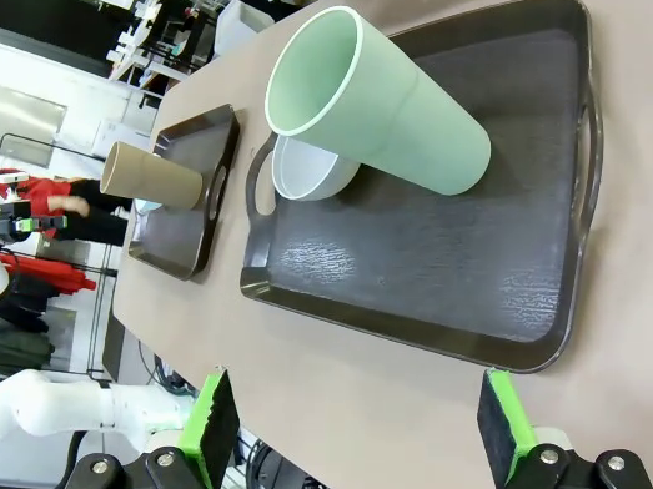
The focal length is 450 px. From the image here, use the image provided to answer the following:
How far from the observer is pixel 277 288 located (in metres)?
0.505

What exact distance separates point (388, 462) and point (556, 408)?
6.14 inches

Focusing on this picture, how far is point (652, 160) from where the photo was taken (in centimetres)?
23.9

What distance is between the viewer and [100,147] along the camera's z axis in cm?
386.6

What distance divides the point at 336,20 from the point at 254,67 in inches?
19.24

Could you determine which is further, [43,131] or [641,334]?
[43,131]

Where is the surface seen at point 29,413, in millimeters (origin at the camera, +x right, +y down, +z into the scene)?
(-590, 326, 712)

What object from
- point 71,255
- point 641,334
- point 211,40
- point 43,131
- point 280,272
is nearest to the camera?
point 641,334

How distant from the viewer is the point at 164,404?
3.066 ft

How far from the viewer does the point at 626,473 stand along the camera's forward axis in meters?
0.076

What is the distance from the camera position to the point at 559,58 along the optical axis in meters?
0.302

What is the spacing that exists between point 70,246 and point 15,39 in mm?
2127

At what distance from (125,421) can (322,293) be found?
0.694 meters

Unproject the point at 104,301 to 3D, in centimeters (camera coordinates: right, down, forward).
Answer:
(-221.1, 55.0, 410.4)

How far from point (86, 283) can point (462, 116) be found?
171.73 inches

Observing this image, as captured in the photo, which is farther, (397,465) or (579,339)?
(397,465)

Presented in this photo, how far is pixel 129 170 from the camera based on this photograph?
0.643 metres

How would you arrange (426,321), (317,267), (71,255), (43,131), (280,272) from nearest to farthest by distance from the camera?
(426,321) → (317,267) → (280,272) → (43,131) → (71,255)

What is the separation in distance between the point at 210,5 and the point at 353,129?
3.630 metres

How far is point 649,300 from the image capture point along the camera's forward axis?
22.7cm

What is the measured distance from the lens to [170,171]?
69.6cm

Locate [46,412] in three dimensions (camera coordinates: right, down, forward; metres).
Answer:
(-0.555, 0.325, 0.730)

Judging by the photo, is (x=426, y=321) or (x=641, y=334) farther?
(x=426, y=321)
